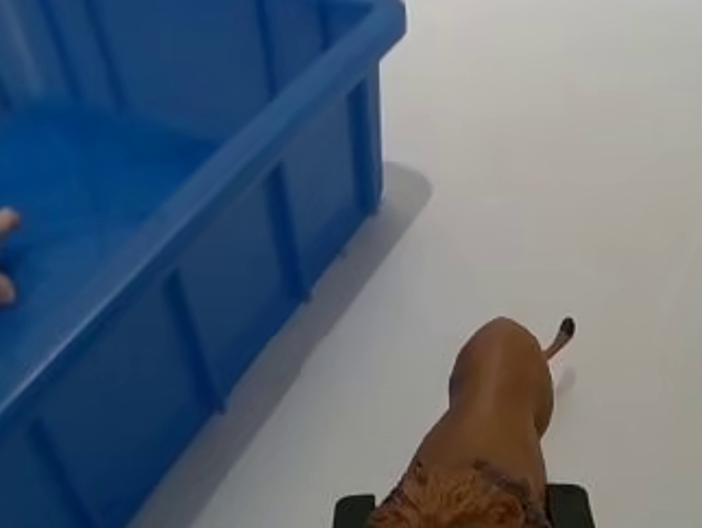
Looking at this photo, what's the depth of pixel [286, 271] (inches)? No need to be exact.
~10 in.
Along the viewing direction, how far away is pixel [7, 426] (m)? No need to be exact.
~0.16 m.
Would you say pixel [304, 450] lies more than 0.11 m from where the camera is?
Yep.
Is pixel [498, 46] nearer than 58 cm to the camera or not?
Yep.
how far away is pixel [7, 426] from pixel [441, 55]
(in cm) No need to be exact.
~27 cm.
